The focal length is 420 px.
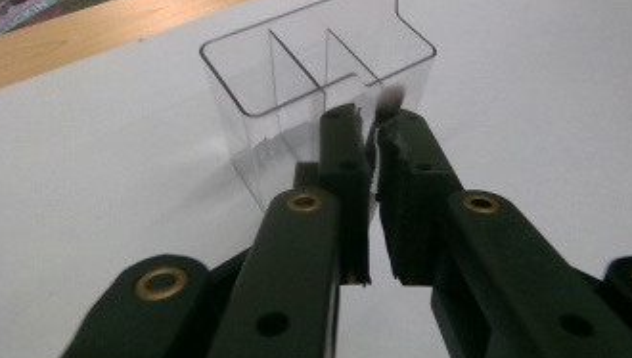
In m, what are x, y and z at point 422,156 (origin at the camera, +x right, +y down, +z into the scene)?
(0.024, -0.005, 0.091)

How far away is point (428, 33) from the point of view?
1.295 ft

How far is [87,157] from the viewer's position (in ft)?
1.016

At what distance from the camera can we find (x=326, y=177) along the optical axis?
9.0 centimetres

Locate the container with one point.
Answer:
(322, 75)

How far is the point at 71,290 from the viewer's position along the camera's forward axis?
10.13 inches

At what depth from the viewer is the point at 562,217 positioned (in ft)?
0.940

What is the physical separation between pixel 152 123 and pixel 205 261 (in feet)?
0.413

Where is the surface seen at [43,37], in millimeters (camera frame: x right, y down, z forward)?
(-257, -134, 410)

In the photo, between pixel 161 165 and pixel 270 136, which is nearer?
pixel 270 136

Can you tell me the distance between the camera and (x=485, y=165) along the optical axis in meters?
0.311

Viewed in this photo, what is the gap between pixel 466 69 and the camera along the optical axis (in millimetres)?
368

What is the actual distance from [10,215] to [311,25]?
0.230 metres

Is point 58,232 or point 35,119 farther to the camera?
point 35,119

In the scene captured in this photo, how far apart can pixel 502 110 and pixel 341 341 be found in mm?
233

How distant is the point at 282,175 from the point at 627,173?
0.882 ft

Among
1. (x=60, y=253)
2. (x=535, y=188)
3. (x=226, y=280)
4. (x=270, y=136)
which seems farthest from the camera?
(x=535, y=188)

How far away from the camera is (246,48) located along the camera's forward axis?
0.244 metres
